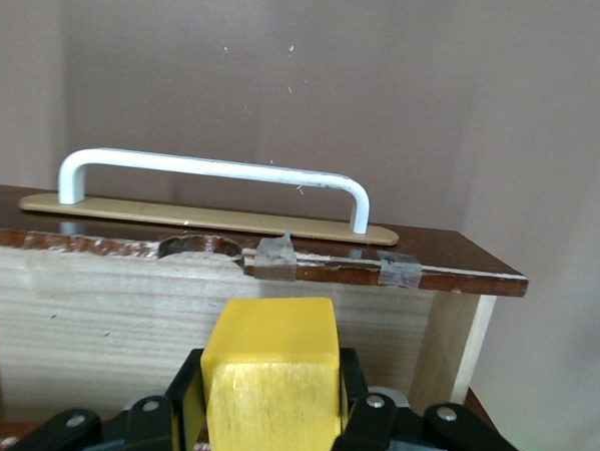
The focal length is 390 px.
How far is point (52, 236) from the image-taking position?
0.170m

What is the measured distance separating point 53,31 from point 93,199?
7.27 inches

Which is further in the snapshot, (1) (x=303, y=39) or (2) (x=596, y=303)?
(2) (x=596, y=303)

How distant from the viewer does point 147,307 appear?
0.841 feet

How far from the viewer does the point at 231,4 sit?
30.6cm

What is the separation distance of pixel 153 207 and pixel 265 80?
16.8 cm

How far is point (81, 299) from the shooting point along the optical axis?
9.91 inches

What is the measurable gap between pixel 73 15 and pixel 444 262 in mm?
329

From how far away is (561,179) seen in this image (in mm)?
374

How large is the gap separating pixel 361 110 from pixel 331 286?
166mm

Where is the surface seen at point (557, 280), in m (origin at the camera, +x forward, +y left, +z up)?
(0.409, -0.273, -0.058)

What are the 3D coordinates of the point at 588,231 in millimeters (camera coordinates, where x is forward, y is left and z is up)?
(395, -296, -6)

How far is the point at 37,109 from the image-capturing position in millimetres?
323

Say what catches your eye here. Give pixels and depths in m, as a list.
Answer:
- yellow block (268, 379): 0.128 m

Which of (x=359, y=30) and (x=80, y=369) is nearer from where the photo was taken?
(x=80, y=369)

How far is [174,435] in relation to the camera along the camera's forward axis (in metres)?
0.101

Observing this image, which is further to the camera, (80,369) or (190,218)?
(80,369)

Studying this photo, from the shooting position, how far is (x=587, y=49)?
13.18 inches
